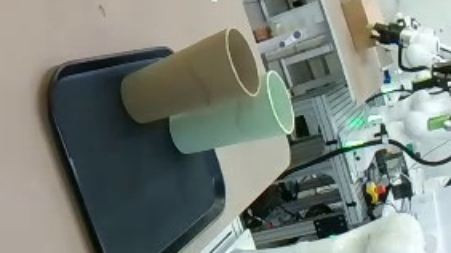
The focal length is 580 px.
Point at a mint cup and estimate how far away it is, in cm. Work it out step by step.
Location: (243, 120)
Endpoints: (170, 125), (290, 101)
Span in the image = √((290 − 170)² + (125 − 101)²) = 122 px
Actual span ≈ 16.9 cm
Distance = focal length × actual span / span in the image = 580 × 16.9 / 122 = 80.3 cm
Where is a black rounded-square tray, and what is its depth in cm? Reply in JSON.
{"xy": [147, 194], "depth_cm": 72.4}
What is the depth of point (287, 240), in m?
2.699
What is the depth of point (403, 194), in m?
2.857
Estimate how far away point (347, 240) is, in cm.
107.3
